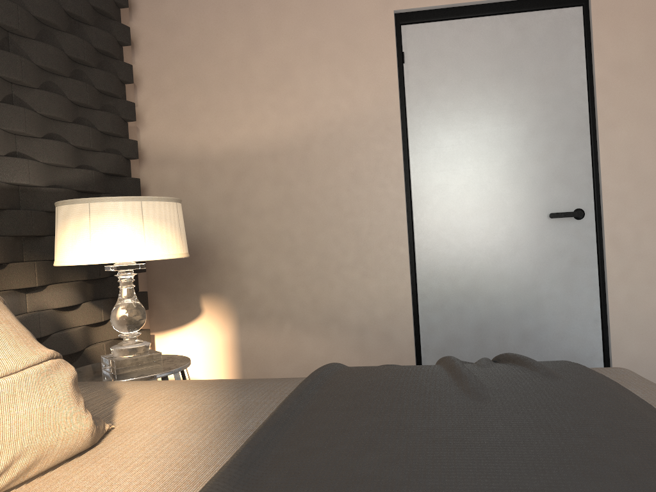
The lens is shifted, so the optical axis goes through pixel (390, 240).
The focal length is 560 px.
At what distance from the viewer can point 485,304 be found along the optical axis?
298 centimetres

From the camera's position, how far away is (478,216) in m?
2.98

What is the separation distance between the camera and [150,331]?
315 cm

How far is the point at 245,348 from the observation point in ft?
10.1

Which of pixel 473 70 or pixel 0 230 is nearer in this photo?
pixel 0 230

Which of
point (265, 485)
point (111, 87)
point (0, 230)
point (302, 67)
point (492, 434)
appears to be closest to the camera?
point (265, 485)

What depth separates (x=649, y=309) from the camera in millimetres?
2833

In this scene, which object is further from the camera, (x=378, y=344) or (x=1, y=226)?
(x=378, y=344)

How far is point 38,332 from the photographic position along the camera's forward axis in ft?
7.16

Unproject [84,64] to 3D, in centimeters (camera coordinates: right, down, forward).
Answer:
(-142, -82, 262)

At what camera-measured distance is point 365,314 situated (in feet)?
9.87

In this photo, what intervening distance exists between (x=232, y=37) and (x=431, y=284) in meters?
1.72

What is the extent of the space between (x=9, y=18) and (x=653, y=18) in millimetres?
2848

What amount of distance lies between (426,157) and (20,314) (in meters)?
1.96

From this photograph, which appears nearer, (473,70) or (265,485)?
(265,485)

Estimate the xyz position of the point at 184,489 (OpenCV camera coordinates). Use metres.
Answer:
(-0.25, 0.31, 0.69)

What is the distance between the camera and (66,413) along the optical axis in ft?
2.47

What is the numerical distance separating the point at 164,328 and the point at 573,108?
8.23 ft

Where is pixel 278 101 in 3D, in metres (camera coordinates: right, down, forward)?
(-0.60, -0.75, 3.04)

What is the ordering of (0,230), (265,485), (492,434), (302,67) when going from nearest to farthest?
1. (265,485)
2. (492,434)
3. (0,230)
4. (302,67)

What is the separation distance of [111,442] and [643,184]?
266cm

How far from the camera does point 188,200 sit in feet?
10.2

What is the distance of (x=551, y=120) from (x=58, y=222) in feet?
7.50
